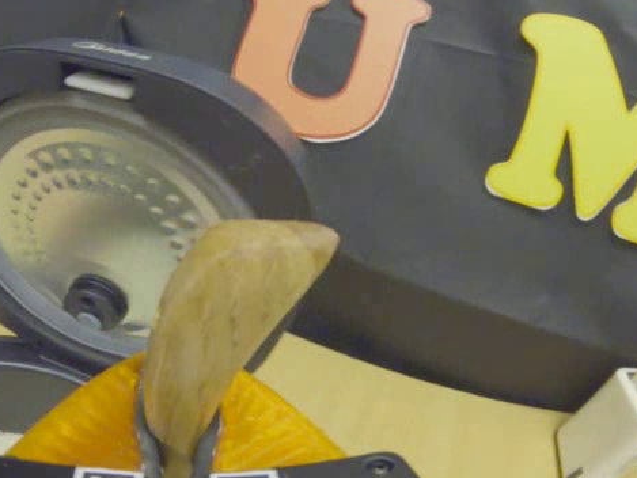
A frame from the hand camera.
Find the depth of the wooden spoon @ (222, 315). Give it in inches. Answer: about 3.8 in
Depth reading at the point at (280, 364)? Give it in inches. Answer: about 25.4 in
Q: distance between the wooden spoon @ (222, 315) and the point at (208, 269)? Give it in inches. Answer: about 0.5 in
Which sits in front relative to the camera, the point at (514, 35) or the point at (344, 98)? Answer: the point at (514, 35)
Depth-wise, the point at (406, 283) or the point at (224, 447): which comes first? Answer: the point at (224, 447)
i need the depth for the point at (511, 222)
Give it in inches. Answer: about 25.0 in
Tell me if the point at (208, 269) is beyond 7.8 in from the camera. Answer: no
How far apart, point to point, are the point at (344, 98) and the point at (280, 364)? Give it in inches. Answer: about 19.2 in
